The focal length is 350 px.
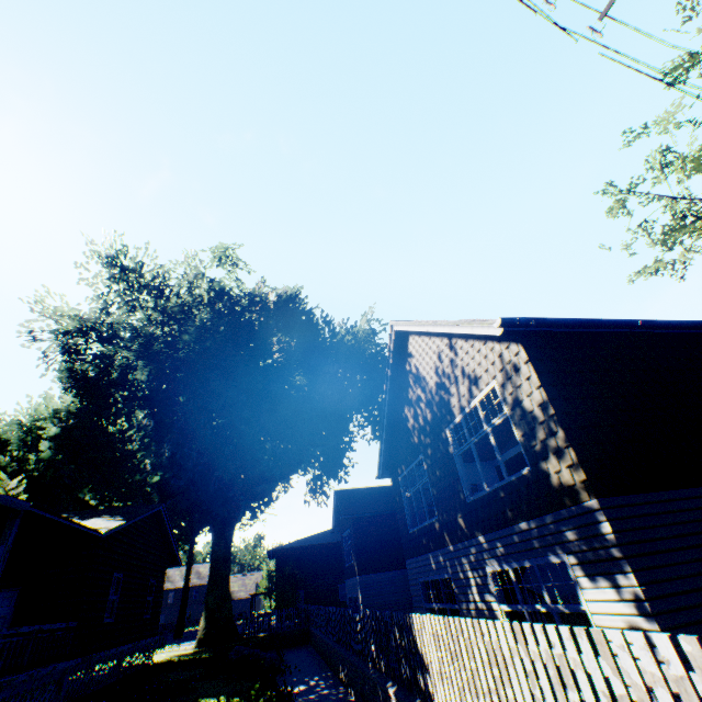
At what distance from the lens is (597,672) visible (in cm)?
278

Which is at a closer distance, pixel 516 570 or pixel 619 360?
pixel 619 360

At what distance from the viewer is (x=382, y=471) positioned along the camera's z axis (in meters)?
15.4

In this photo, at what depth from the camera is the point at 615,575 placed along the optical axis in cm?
522

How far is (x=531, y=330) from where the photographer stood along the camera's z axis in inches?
287

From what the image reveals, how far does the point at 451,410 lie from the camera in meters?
10.1

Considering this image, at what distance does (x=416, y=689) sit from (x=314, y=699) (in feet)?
25.9

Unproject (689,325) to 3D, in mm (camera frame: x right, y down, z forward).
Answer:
(7648, -583, 7934)

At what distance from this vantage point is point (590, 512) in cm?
563

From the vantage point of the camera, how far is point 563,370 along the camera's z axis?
7.02 m

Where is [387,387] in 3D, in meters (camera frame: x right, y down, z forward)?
(1.52, 1.52, 14.48)

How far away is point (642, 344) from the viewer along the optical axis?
7.88m

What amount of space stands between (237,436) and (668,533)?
26693mm

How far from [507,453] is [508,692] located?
12.9 meters

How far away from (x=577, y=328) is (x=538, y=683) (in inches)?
245

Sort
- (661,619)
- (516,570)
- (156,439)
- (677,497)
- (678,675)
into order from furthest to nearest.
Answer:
(156,439) → (516,570) → (677,497) → (661,619) → (678,675)

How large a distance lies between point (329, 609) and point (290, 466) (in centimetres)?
1577

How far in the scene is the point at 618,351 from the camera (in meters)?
7.62

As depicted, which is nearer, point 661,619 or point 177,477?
point 661,619

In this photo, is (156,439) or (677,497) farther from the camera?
(156,439)

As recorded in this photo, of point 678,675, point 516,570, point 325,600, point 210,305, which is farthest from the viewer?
point 325,600

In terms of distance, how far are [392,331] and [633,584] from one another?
1011cm

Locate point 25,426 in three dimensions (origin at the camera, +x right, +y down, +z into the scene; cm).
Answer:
(-2354, 544, 2541)
